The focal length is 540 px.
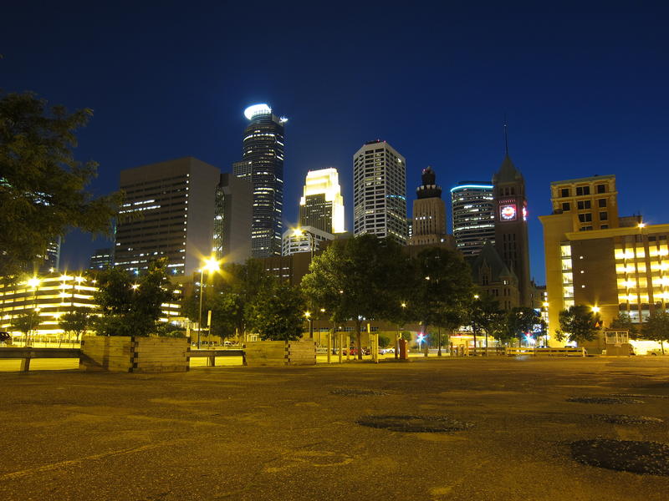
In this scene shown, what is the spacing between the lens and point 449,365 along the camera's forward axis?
33.3m

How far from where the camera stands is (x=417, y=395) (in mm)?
12422

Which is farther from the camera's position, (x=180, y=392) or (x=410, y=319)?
(x=410, y=319)

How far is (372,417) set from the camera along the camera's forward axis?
8648mm

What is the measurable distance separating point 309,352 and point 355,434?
936 inches

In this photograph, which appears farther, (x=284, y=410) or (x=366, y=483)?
(x=284, y=410)

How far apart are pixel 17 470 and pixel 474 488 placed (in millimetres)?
4177

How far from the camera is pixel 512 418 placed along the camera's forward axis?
8609 mm

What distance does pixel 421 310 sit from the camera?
5372 cm

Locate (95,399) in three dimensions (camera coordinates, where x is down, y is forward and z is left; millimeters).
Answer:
(2946, 10594, 4712)

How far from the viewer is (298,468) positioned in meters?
5.25

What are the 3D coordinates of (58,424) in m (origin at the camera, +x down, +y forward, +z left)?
(2.45, 7.55, 3.89)

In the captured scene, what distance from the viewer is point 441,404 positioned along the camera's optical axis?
10.6 m

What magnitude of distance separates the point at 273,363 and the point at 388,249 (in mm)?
19196

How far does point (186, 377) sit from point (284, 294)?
40.2 feet

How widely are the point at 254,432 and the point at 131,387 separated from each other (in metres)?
7.60

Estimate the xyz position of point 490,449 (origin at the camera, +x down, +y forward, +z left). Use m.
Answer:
(2.28, 6.14, -1.79)

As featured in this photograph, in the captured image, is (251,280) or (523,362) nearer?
(523,362)

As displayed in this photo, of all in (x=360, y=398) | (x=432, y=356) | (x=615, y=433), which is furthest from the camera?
(x=432, y=356)

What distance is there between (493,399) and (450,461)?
654cm

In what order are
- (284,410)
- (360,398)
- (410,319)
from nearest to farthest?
(284,410) < (360,398) < (410,319)

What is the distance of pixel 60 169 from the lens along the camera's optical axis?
15617mm

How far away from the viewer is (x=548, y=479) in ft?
16.0
